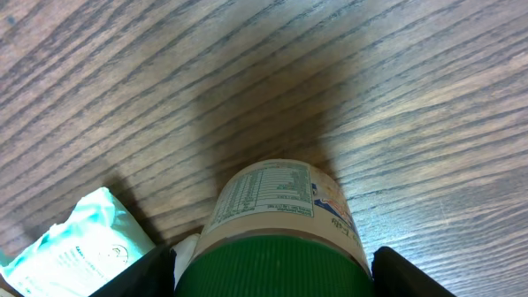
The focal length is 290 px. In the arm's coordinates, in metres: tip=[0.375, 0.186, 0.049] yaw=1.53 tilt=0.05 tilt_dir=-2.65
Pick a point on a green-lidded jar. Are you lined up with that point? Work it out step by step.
Green-lidded jar: at (278, 265)
Going straight down, the gripper lands at: (283, 184)
Offset right in the image: about 0.000 m
Offset up in the image: about 0.016 m (measured parallel to the ground, though from here the point appears below the landing spot)
Image right, in the arm's axes = (cos(yaw), sin(yaw)) = (cos(1.53), sin(1.53)) = (0.041, 0.999)
Image up, in the arm's axes = (-sin(yaw), cos(yaw)) = (-0.999, 0.041)
Move = offset right * image right + offset up * image up = 0.000 * (0.041, 0.999) + 0.016 * (-0.999, 0.041) = (-0.016, 0.001) m
Target = tip + move = (0.375, 0.186) + (-0.016, 0.001) = (0.359, 0.187) m
Distance to move = sqrt((-0.016)^2 + 0.001^2) = 0.016 m
Lined up (within 0.02 m)? 0.016 < 0.02, so yes
